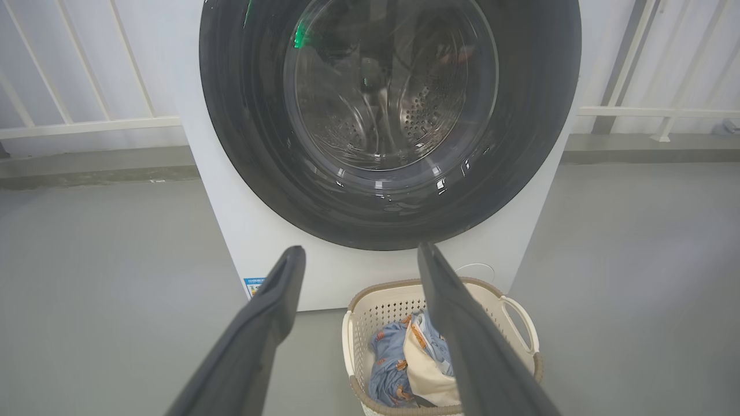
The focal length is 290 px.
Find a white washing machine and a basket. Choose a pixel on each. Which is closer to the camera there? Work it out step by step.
White washing machine: at (378, 110), depth ≈ 45.4 cm
Basket: at (384, 304), depth ≈ 55.9 cm
Depths: 45.4 < 55.9
Closer to the camera: white washing machine
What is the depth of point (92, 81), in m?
1.091
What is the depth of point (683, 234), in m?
0.890
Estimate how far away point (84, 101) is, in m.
1.150
